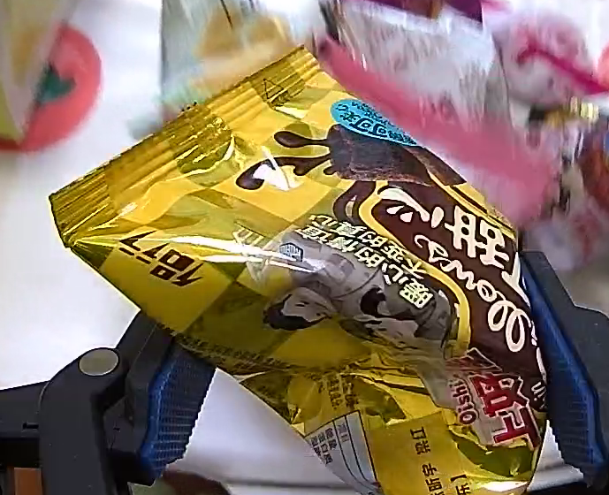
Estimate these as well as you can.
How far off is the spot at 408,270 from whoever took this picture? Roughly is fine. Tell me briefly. Its depth is about 9 centimeters.
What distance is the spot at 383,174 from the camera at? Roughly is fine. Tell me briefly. I'd say 10 centimeters.
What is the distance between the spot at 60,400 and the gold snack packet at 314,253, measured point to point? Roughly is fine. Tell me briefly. The distance is about 5 centimeters.
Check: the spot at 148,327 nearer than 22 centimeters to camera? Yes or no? Yes.
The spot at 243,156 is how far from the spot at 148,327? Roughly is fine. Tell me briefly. It's about 4 centimeters.
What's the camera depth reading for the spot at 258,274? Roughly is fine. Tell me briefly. Its depth is about 8 centimeters.
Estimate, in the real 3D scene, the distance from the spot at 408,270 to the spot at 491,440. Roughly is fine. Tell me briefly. Around 4 centimeters, point to point.
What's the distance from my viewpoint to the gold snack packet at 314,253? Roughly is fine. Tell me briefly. Maybe 8 centimeters.
